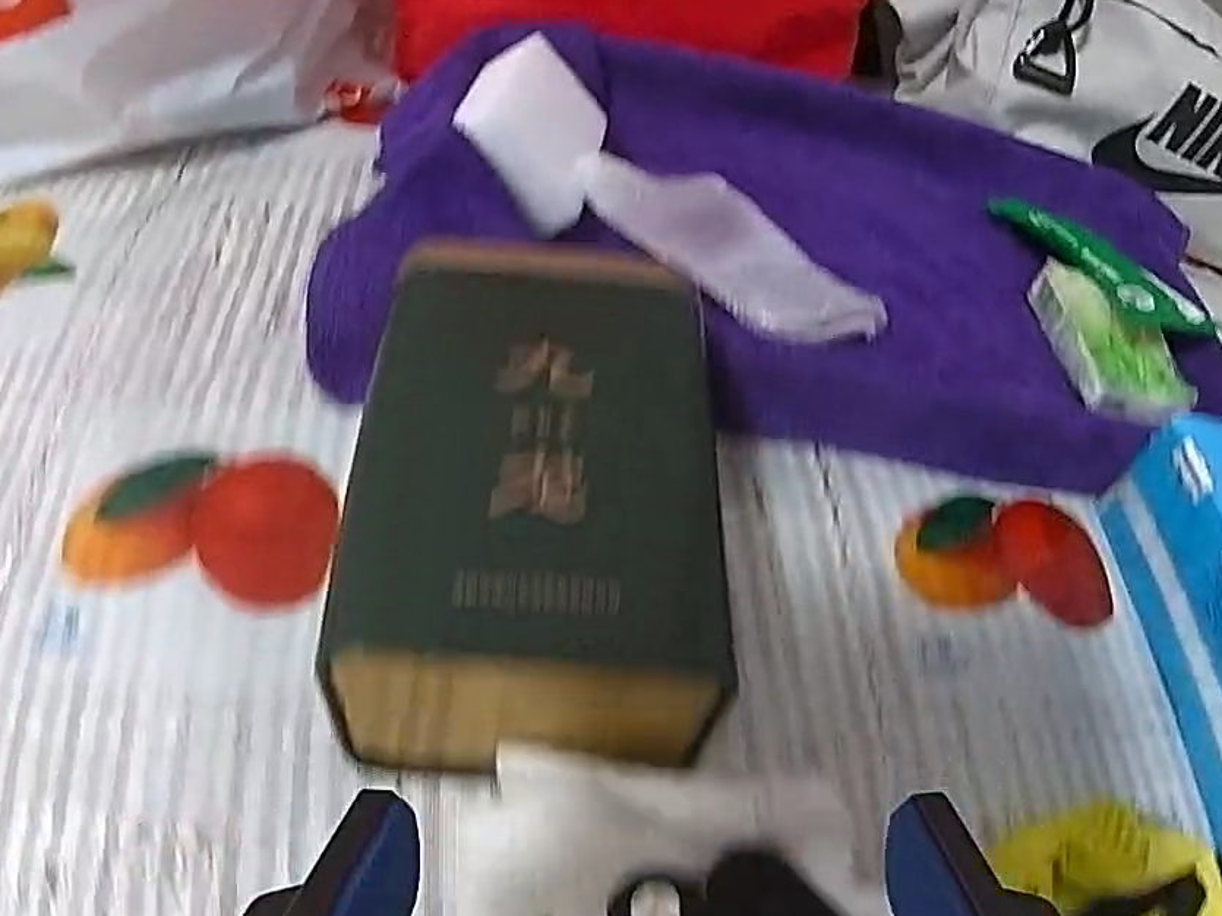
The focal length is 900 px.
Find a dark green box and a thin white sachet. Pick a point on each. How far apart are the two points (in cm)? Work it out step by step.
Dark green box: at (523, 514), depth: about 17.4 cm
Thin white sachet: at (742, 250), depth: about 32.1 cm
Gap across the image: about 12.5 cm
Depth gap = 32.1 - 17.4 = 14.7 cm
Straight-line distance = sqrt(gap across the image^2 + depth gap^2) = sqrt(12.5^2 + 14.7^2) = 19.3 cm
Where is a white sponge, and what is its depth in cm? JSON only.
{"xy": [523, 126], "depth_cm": 28.0}
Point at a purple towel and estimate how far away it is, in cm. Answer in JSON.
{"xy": [889, 265], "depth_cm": 34.8}
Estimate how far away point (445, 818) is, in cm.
20.1
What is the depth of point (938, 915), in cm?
9.4
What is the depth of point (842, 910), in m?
0.182
